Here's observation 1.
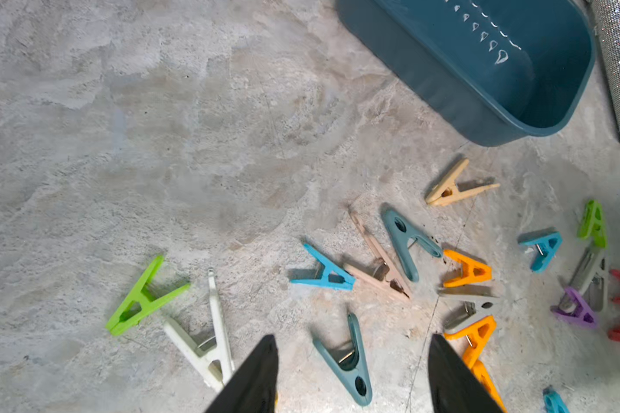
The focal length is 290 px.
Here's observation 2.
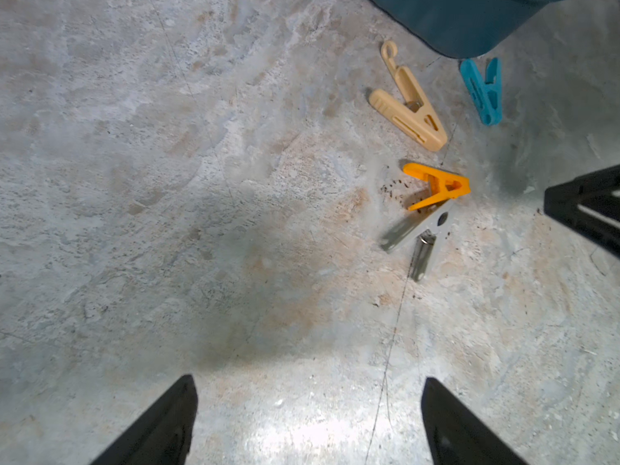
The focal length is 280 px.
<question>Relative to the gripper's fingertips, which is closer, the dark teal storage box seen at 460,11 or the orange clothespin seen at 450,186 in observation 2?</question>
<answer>orange clothespin</answer>
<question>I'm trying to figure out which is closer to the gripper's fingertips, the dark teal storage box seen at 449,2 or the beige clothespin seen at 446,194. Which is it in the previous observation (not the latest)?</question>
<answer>beige clothespin</answer>
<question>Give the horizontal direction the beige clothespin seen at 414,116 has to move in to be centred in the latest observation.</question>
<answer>left</answer>
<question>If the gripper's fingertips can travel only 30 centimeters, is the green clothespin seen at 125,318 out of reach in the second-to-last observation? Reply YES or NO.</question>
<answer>NO</answer>
